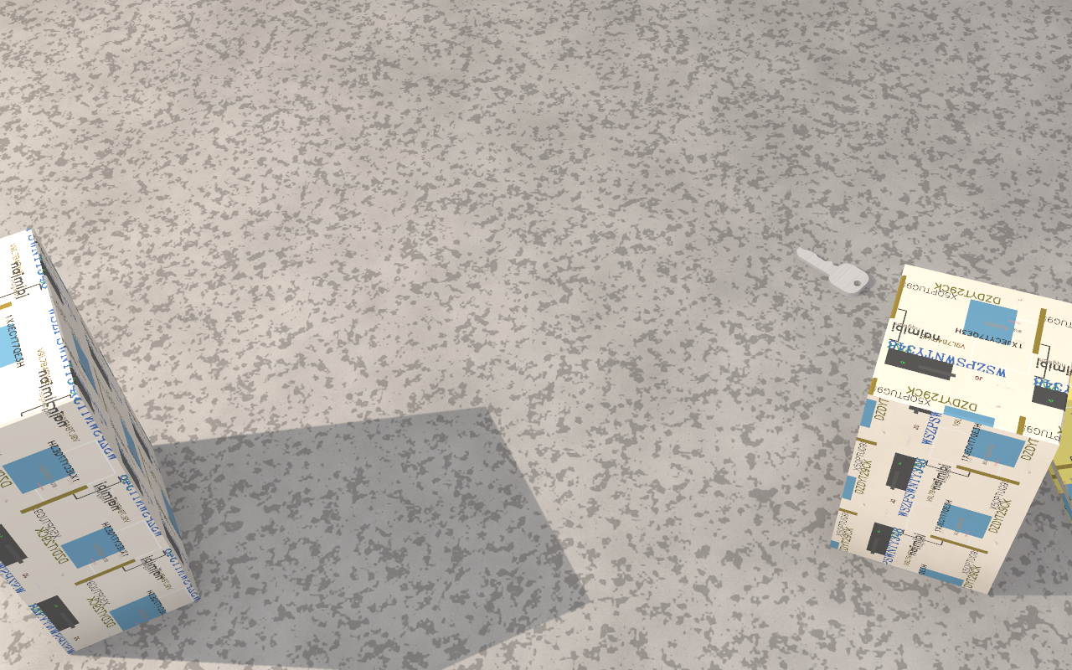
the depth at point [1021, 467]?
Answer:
Approx. 19.0 inches.
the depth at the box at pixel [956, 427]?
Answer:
Approx. 18.8 inches.
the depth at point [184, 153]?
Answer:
Approx. 30.5 inches.
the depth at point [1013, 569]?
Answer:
Approx. 22.3 inches.
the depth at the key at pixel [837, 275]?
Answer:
Approx. 26.6 inches.
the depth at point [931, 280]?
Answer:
Approx. 20.3 inches.
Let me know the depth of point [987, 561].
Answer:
Approx. 21.2 inches.
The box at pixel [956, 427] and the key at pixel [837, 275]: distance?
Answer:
Approx. 8.2 inches.
